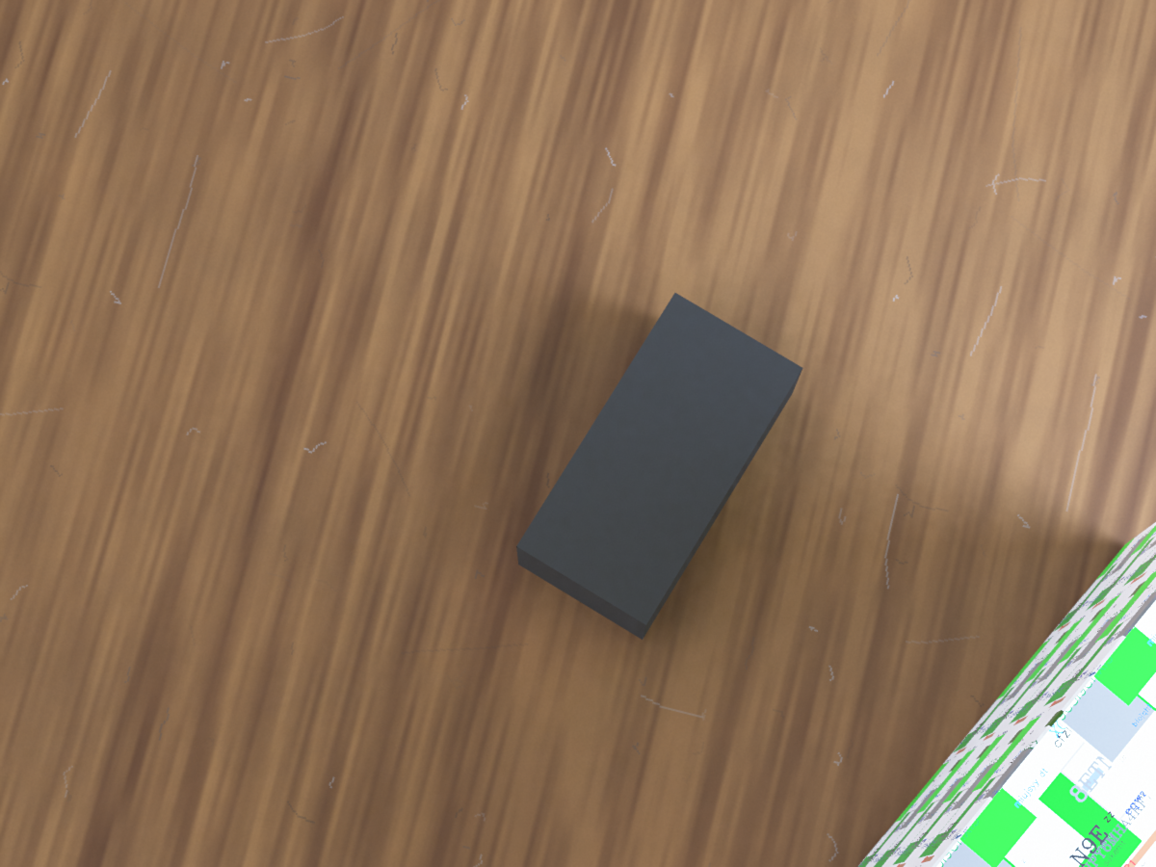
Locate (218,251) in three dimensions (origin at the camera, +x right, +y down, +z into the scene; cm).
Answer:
(-12.4, -6.3, 86.8)

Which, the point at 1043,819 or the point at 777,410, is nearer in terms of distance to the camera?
the point at 1043,819

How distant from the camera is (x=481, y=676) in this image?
2.751 ft

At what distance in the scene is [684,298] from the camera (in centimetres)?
82.6

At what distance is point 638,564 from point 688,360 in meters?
0.070

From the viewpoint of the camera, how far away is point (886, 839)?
805mm

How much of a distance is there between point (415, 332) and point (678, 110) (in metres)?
0.122

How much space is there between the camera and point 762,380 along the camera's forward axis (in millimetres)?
820

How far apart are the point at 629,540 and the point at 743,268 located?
4.58 inches

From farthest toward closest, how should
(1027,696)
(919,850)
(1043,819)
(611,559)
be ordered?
(611,559) > (1027,696) > (919,850) > (1043,819)

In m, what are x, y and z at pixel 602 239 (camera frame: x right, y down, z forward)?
(0.009, -0.067, 0.870)

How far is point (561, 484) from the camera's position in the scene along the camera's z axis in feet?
2.667

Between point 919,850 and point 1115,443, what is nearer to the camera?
point 919,850

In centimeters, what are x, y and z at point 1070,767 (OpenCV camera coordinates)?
(12.2, 8.3, 62.4)

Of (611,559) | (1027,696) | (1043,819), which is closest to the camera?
(1043,819)

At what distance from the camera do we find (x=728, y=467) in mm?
814

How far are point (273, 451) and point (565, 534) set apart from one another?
11.2cm

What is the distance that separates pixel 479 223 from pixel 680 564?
0.147 meters

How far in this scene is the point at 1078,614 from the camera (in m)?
0.803

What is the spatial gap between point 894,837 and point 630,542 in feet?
0.410

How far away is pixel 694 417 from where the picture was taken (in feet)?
2.683

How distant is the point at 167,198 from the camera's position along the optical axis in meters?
0.872

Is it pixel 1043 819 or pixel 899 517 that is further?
pixel 899 517
